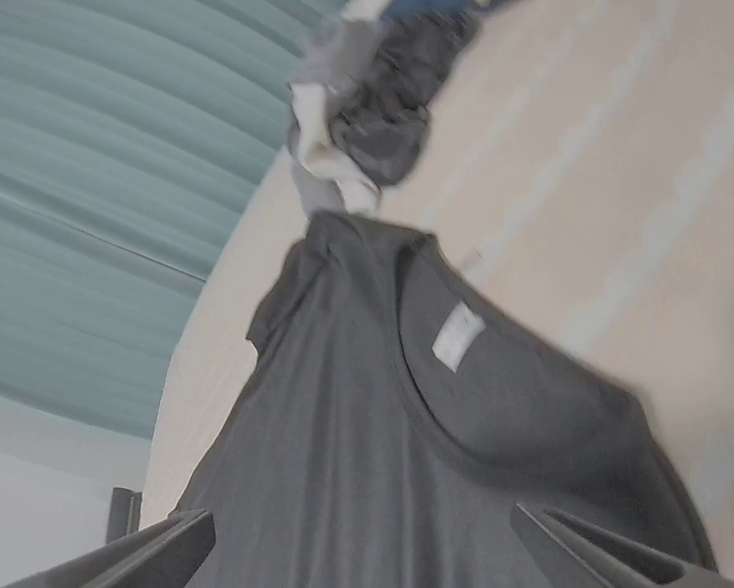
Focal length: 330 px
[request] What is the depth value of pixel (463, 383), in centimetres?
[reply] 16 centimetres
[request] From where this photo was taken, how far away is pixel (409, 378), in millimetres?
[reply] 188 millimetres
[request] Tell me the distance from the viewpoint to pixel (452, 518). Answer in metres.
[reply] 0.12 metres
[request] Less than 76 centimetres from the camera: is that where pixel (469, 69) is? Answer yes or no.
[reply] Yes
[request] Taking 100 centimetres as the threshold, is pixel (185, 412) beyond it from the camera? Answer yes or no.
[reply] No
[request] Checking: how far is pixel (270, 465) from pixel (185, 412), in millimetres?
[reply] 603 millimetres
